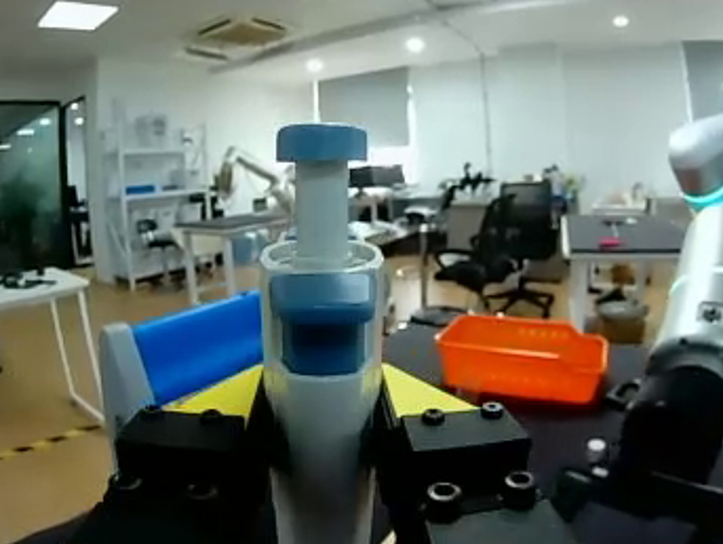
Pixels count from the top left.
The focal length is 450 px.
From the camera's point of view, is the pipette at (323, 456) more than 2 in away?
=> yes
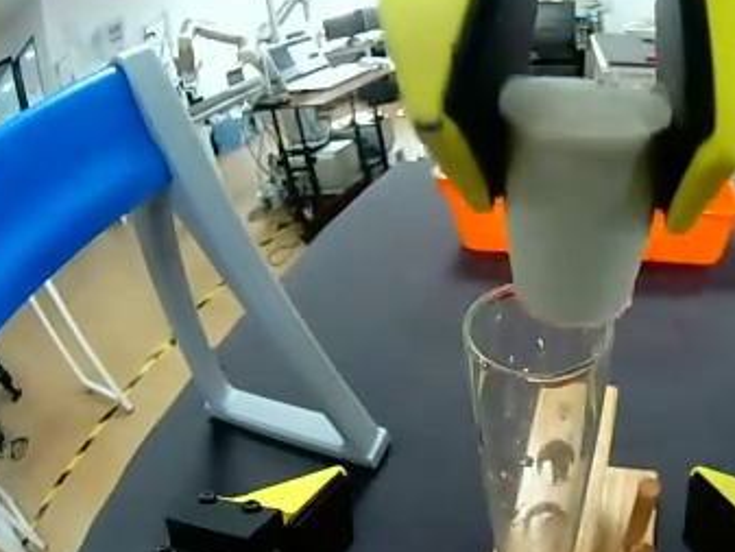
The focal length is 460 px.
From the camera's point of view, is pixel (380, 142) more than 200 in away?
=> no
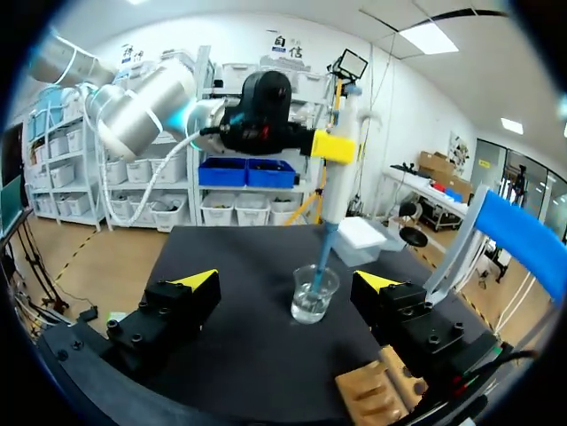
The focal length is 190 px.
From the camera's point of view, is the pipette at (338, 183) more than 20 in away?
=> no
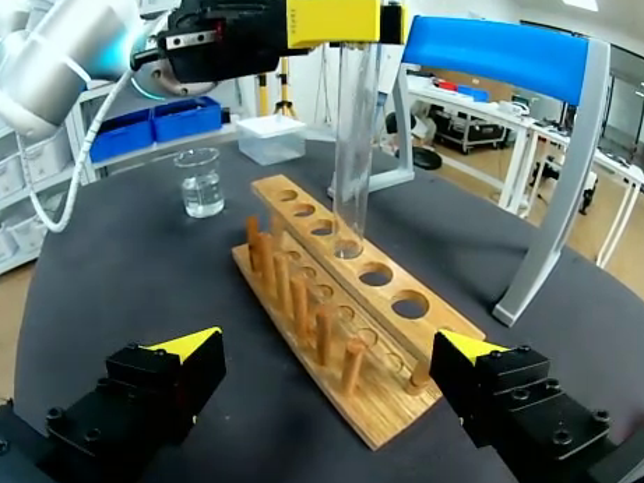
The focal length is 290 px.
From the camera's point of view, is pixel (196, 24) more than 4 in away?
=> yes
